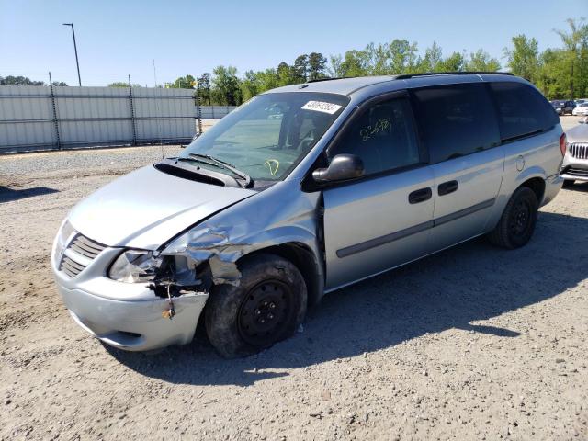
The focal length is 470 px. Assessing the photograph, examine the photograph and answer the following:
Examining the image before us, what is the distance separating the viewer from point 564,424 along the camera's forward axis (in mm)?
2582

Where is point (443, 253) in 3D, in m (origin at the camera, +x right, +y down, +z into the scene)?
(1.69, 0.37, 5.28)

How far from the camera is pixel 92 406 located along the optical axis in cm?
278

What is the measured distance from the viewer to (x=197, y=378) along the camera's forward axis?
3033 mm

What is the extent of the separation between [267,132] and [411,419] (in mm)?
2460

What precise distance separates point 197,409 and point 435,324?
6.36ft

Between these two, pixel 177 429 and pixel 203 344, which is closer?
pixel 177 429

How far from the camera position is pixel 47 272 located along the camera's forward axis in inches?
190

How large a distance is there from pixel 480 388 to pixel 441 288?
1543 millimetres

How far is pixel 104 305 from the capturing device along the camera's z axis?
2818mm

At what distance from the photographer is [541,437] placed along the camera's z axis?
249 centimetres

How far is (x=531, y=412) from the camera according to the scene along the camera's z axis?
2670mm

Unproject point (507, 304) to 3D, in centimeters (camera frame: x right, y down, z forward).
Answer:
(183, 72, 400)

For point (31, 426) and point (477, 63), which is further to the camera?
point (477, 63)

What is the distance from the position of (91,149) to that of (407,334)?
62.8 feet

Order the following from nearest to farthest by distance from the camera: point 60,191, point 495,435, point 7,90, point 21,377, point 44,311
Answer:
point 495,435 < point 21,377 < point 44,311 < point 60,191 < point 7,90

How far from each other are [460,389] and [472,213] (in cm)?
209

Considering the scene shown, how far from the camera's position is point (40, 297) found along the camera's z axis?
4230 mm

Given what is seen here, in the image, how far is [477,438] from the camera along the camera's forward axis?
2.48 meters

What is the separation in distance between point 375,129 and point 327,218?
0.93 metres

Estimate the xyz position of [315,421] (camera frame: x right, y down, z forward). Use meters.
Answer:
(0.12, 1.13, 2.63)

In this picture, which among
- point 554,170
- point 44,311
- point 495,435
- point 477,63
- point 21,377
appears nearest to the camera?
point 495,435

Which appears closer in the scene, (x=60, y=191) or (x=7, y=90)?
(x=60, y=191)
